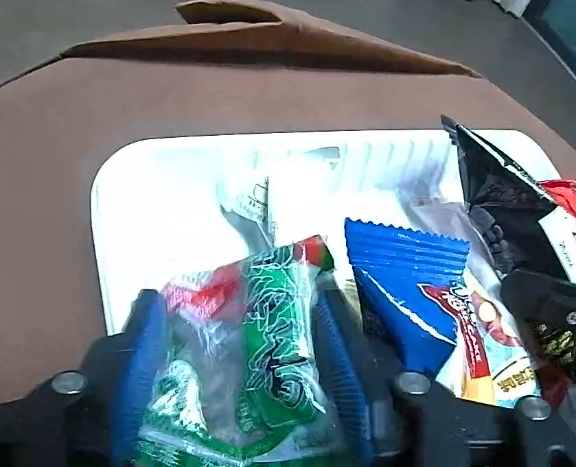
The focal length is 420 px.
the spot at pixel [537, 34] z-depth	195.3 centimetres
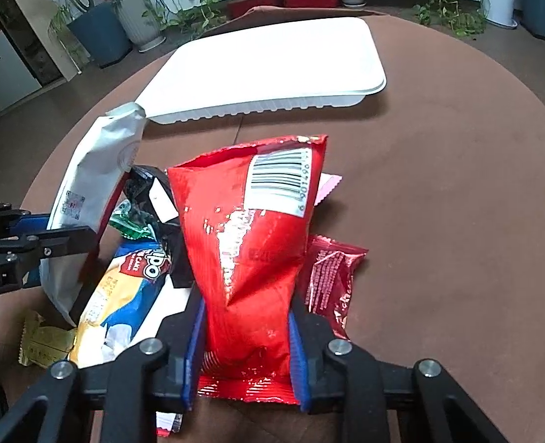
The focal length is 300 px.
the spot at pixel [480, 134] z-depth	20.8 centimetres
